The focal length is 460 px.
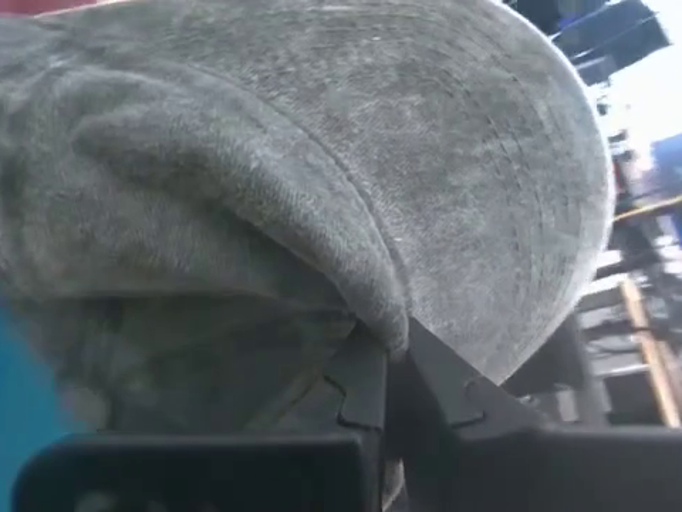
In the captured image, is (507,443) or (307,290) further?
(307,290)

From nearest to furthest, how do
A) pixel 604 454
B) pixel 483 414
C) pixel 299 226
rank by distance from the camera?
pixel 604 454, pixel 483 414, pixel 299 226

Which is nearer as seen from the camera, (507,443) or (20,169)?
(507,443)

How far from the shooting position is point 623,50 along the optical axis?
11.281 ft

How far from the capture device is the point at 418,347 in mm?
87

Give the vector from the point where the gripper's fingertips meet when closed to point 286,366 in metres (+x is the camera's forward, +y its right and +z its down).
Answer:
(0.000, -0.024, 0.007)

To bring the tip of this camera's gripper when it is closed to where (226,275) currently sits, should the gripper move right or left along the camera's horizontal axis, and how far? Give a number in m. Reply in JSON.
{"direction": "left", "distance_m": 0.036}

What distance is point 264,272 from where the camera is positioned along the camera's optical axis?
0.100 meters

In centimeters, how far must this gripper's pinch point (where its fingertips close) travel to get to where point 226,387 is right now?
4.2

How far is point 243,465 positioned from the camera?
35 mm

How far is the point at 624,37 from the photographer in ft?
11.224

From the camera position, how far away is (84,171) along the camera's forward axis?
0.100m

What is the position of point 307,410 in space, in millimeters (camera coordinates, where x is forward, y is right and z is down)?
(63, -5, 21)

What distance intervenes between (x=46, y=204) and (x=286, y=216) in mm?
57

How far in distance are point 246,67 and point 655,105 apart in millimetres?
3938

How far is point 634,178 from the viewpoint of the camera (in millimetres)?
3032

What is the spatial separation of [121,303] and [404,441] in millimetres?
74

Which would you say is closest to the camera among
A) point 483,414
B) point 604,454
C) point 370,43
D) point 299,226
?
point 604,454

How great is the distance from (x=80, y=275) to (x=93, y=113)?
3.7cm

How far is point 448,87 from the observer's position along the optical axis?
118 mm

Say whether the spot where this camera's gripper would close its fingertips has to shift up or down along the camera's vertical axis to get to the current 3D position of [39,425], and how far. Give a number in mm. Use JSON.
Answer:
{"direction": "down", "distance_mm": 63}

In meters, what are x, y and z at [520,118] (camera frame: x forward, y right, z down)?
(0.124, 0.049, -0.037)

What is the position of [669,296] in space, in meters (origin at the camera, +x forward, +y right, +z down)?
(2.581, 1.870, 0.230)

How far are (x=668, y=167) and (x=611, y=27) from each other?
1.273m

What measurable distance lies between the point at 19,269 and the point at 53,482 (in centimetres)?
9.3

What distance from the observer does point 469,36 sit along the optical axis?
118mm
